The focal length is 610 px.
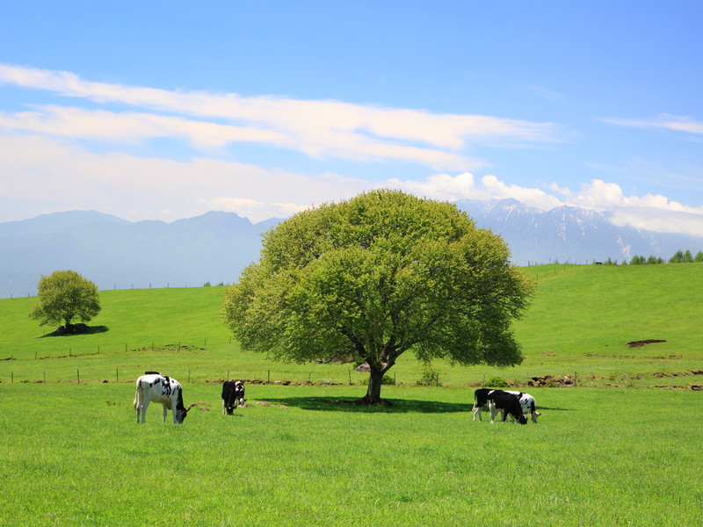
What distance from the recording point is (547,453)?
21.8m

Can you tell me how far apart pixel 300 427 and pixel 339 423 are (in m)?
3.57

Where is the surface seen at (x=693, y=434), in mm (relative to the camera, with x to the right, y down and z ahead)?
(16896, 8442, 29693)

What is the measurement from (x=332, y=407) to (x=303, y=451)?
26.5 m

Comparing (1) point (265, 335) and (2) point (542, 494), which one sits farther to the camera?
(1) point (265, 335)

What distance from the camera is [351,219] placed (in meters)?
51.2

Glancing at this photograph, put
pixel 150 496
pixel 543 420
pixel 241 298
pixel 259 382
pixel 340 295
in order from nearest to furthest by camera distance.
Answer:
pixel 150 496 → pixel 543 420 → pixel 340 295 → pixel 241 298 → pixel 259 382

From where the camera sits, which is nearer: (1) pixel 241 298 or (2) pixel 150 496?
(2) pixel 150 496

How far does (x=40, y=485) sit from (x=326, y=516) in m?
6.96

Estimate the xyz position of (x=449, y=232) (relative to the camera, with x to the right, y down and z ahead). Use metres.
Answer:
(8.03, -2.55, 49.78)

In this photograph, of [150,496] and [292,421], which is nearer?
[150,496]

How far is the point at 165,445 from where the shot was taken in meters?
20.7

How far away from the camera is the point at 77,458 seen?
17836 millimetres

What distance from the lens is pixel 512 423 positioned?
3424 cm

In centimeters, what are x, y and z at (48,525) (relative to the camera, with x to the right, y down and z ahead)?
(-589, 511, 1204)

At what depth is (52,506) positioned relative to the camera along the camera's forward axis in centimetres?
1326

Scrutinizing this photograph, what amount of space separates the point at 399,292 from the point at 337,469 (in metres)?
27.2

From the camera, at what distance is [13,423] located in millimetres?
26130

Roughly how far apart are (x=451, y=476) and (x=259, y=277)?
127 ft

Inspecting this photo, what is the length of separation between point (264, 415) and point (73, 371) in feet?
173

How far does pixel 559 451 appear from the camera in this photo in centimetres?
2255

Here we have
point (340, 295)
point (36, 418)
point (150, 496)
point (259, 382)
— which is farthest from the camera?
point (259, 382)

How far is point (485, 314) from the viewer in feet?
162
